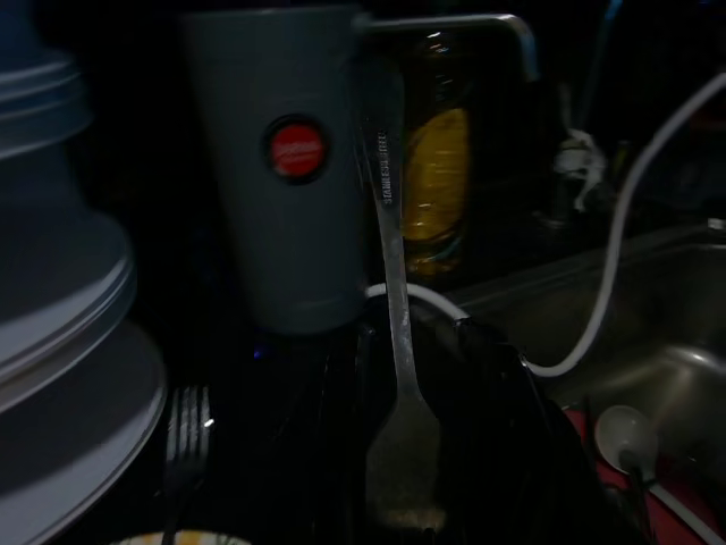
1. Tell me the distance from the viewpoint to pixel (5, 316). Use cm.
21.2 cm
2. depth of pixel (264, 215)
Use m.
0.326 m
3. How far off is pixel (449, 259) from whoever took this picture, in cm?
49.2 cm
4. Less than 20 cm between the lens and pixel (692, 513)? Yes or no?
no
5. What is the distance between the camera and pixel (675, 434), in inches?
21.9 in
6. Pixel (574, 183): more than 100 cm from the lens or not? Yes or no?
no
